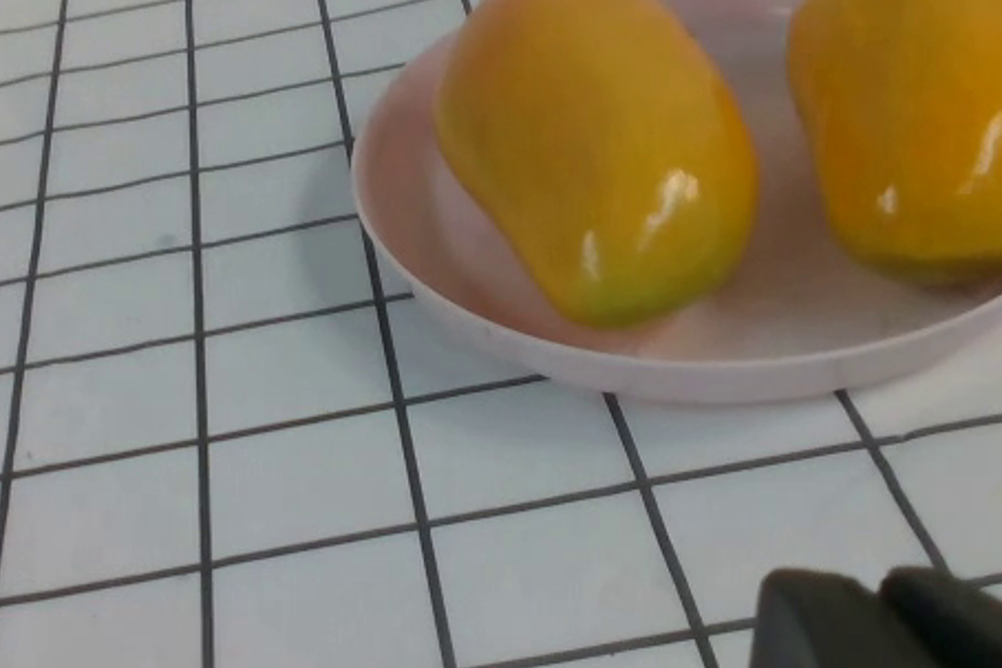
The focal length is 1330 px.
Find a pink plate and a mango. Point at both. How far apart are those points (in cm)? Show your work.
Pink plate: at (806, 325), depth ≈ 30.5 cm
Mango: at (590, 126), depth ≈ 29.7 cm
Gap across the image ≈ 6.7 cm
Depth gap = 30.5 - 29.7 = 0.8 cm
Distance = sqrt(gap across the image^2 + depth gap^2) = sqrt(6.7^2 + 0.8^2) = 6.7 cm
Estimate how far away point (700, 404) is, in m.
0.30
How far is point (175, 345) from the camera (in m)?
0.35
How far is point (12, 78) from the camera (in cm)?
47.2
